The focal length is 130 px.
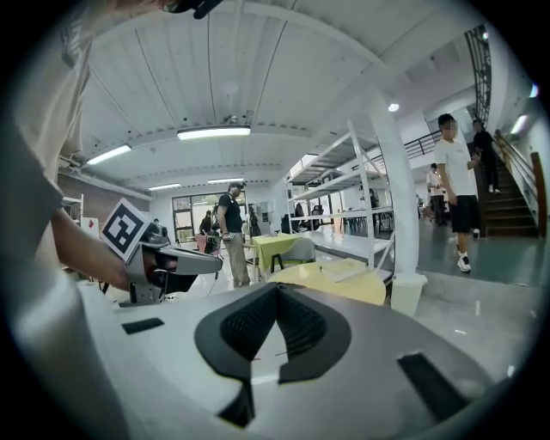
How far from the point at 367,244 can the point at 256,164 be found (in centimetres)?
384.0

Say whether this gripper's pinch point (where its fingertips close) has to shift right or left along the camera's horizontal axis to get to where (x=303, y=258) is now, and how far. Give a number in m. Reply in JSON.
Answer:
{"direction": "right", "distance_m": 0.338}

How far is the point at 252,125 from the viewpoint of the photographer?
7.123 ft

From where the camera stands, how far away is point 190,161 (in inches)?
119.59

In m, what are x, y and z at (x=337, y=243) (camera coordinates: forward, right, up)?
(1.701, 0.871, -0.391)

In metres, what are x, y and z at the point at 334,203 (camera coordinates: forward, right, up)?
(7.500, 3.629, 0.774)

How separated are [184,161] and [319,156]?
11.324 feet

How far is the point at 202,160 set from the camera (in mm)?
3167

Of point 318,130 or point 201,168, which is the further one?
point 201,168

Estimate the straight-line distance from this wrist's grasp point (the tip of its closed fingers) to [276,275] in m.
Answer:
0.730

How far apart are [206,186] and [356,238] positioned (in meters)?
5.614

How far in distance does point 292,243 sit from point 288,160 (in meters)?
3.045

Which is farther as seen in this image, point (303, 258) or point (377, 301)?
point (303, 258)

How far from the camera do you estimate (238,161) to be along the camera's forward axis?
12.175 feet

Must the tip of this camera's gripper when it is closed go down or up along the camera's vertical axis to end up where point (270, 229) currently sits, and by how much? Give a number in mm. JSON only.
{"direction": "down", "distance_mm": 521}

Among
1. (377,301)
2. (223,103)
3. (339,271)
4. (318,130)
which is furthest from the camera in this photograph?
(318,130)

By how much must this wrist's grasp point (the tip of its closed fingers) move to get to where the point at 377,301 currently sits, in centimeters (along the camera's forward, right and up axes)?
(26.1, 40.1, -27.6)

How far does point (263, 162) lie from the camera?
405.7 centimetres

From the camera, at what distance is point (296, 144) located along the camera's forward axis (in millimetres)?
3122

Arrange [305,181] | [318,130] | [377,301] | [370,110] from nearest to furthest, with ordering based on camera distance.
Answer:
[377,301] < [370,110] < [318,130] < [305,181]

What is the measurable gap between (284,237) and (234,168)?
10.363ft

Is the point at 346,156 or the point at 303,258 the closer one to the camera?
the point at 303,258

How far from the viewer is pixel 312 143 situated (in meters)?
2.677

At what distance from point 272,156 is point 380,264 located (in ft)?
12.051

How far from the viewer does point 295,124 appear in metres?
2.292

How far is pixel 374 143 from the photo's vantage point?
129.8 cm

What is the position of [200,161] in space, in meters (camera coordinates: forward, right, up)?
(3.178, -2.087, 1.532)
